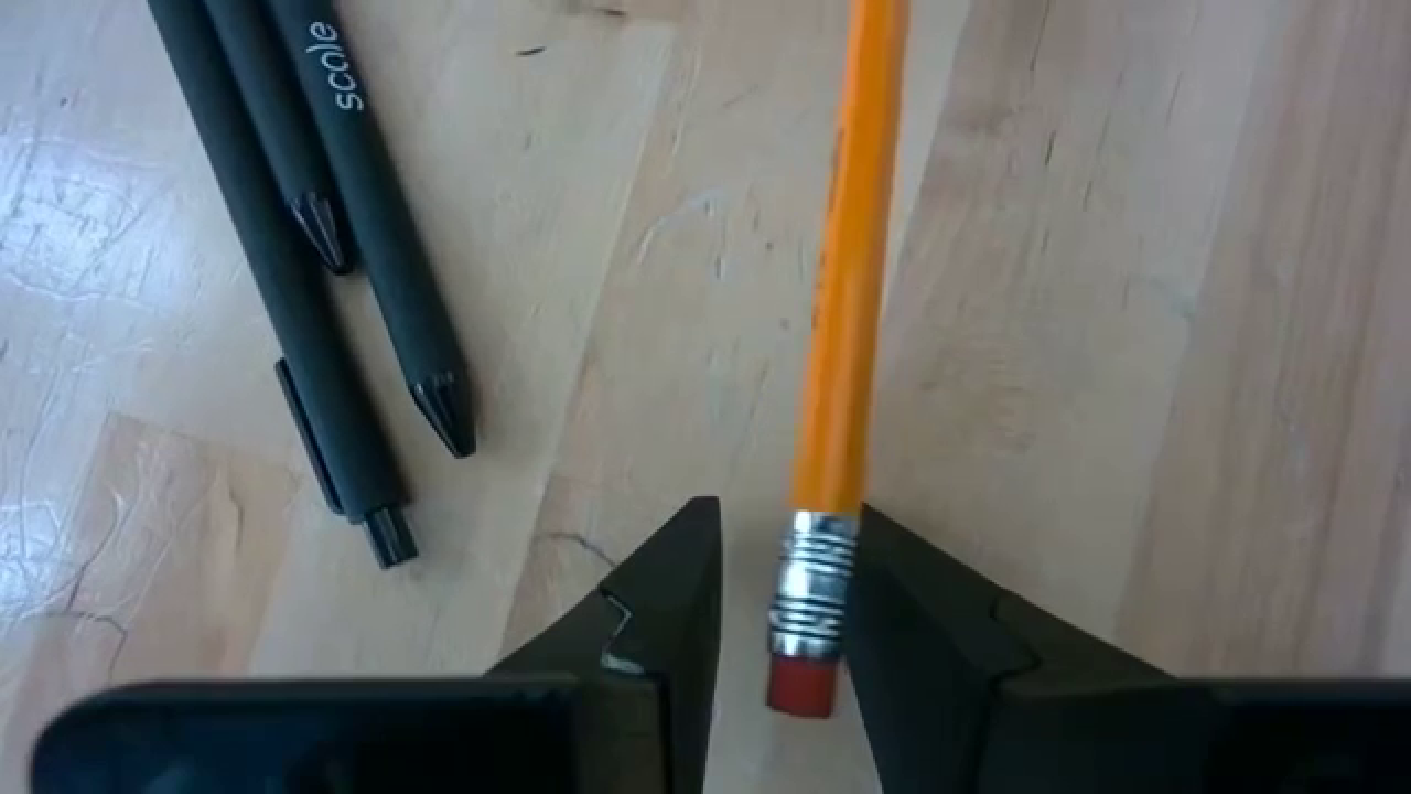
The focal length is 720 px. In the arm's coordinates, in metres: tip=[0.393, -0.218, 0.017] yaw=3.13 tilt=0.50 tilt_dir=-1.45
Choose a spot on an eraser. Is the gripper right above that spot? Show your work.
Eraser: pixel (803, 687)
Going straight down, the gripper lands at: (777, 527)
Gap right in the picture ~ 0.002 m
Gap up in the picture ~ -0.017 m
Picture right, in the arm's axes = (cos(yaw), sin(yaw)) = (cos(3.13), sin(3.13)) = (-1.000, 0.012)
Picture up, in the arm's axes = (-sin(yaw), cos(yaw)) = (-0.012, -1.000)
Move = gap right * picture right + gap up * picture up = 0.002 * (-1.000, 0.012) + (-0.017) * (-0.012, -1.000) = (-0.002, 0.017) m
Target = tip + move = (0.393, -0.218) + (-0.002, 0.017) = (0.391, -0.201) m
Length of the move = sqrt((-0.002)**2 + 0.017**2) = 0.017 m
Lined up (within 0.02 m)? 0.017 < 0.02, so yes
